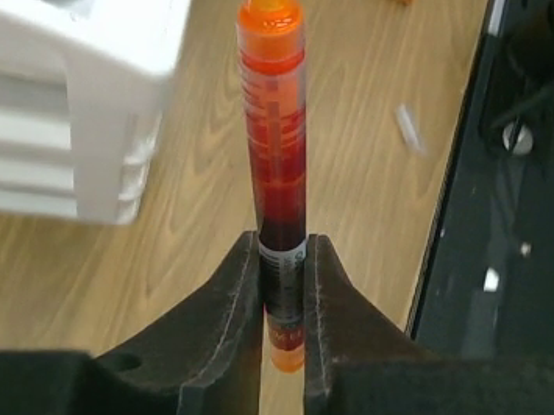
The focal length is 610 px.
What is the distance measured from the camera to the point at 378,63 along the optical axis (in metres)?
0.509

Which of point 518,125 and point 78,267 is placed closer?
point 78,267

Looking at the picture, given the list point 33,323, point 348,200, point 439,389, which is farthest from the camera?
point 348,200

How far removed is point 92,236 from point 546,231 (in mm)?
366

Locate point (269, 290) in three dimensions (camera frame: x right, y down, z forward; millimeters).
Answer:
(-1, 18, 132)

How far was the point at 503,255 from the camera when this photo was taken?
495 millimetres

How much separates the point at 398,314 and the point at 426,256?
57 millimetres

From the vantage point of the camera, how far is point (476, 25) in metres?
0.550

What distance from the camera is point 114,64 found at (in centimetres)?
19.9

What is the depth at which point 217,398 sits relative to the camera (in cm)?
7.6

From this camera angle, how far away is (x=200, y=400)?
0.215 feet

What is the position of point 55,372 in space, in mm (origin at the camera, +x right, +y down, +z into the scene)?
(-14, 10, 40)

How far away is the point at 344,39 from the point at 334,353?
45.9 cm

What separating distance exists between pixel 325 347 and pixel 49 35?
14.4 centimetres

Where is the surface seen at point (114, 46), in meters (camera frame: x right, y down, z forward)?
(-0.052, -0.052, 0.197)

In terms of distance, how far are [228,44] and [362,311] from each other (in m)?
0.409

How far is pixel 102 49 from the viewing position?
194 millimetres

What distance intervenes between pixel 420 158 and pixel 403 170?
0.067 ft

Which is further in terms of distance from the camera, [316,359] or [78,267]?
[78,267]

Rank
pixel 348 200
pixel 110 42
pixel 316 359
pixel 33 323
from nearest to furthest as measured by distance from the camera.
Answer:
pixel 316 359, pixel 110 42, pixel 33 323, pixel 348 200

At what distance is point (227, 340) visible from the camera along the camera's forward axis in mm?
87

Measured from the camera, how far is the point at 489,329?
1.561 ft

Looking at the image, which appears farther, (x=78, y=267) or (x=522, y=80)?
(x=522, y=80)
